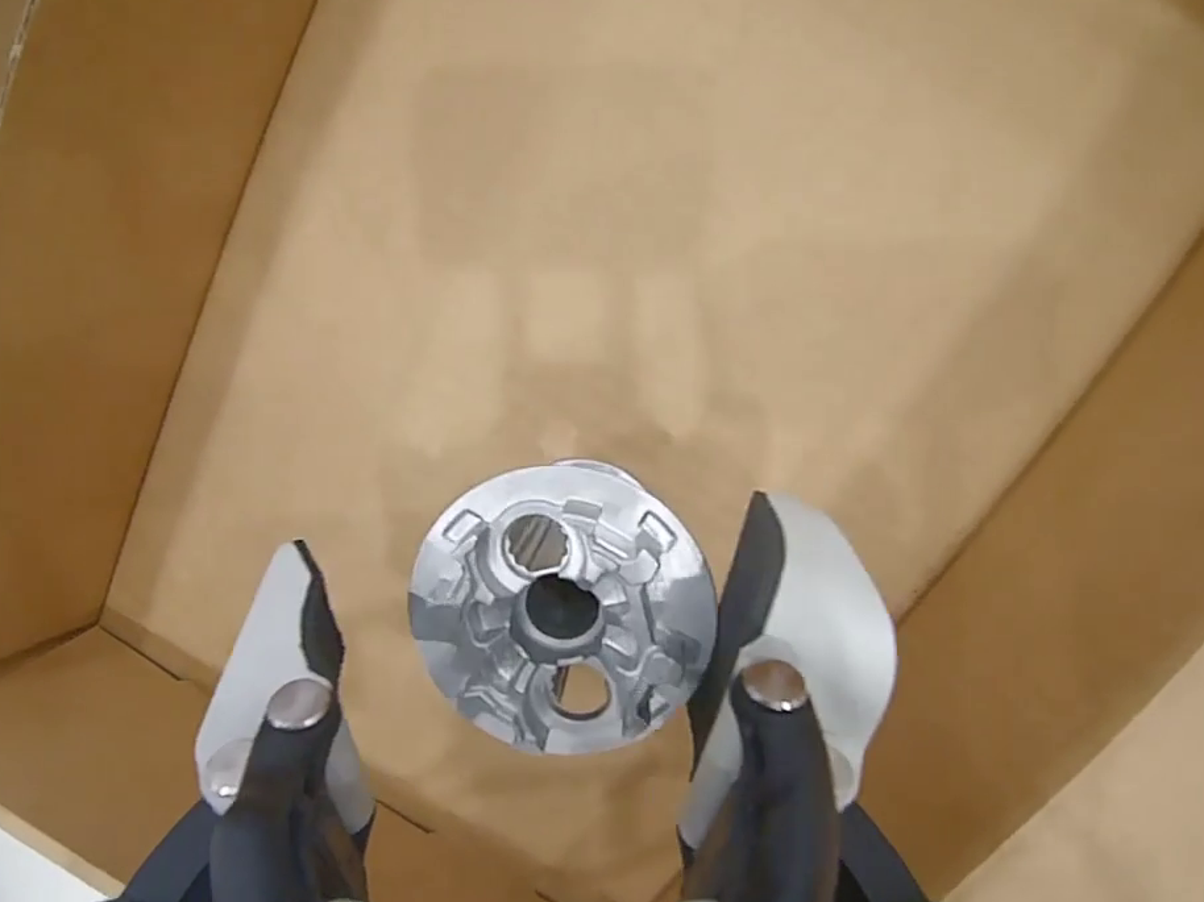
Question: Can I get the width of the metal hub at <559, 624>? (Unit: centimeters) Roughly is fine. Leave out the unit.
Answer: 5

